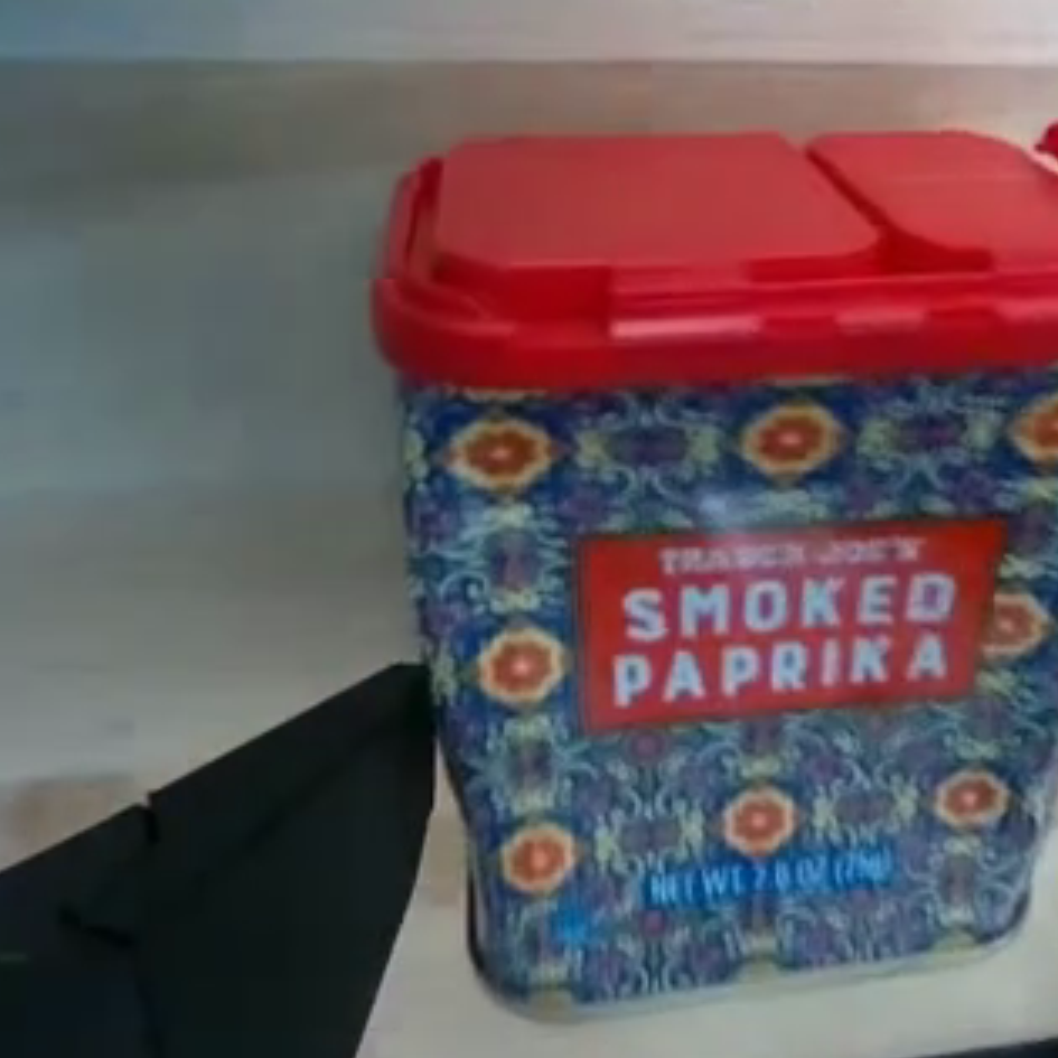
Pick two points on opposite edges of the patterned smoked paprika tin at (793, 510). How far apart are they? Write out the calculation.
Actual size ≈ 8.6 cm
Endpoints: (785, 139), (805, 972)
Apparent size = √((805 − 785)² + (972 − 139)²) = 833 px
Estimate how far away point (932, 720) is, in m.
0.105
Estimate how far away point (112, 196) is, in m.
0.108
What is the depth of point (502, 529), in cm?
8.6
